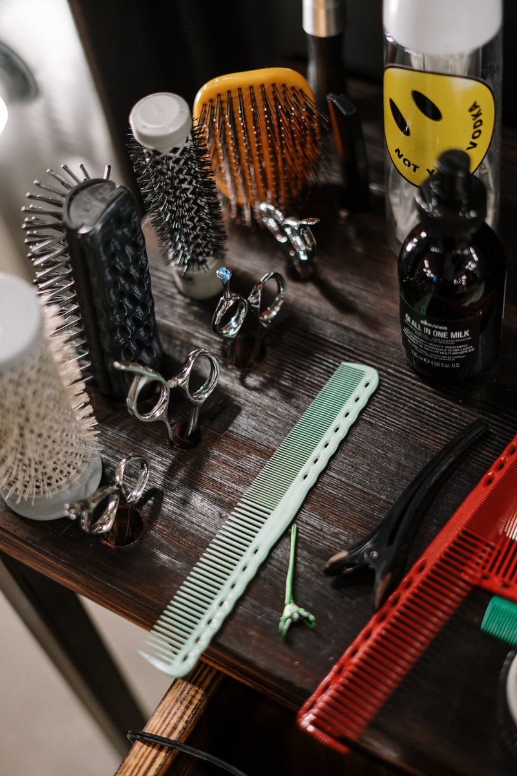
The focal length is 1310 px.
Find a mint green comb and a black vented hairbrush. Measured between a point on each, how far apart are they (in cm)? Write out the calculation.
Mint green comb: pixel (257, 523), depth ≈ 65.4 cm
Black vented hairbrush: pixel (94, 271), depth ≈ 63.7 cm
Gap in the image plane ≈ 14.8 cm
Depth gap = 65.4 - 63.7 = 1.7 cm
Straight-line distance = √(gap in the image plane² + depth gap²) = √(14.8² + 1.7²) = 14.9 cm
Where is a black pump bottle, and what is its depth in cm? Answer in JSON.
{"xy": [451, 276], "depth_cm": 63.0}
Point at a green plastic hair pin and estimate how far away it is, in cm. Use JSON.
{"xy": [289, 600], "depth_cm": 62.5}
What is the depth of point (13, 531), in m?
0.670
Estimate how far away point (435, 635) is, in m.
0.610
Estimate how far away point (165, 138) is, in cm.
66.2
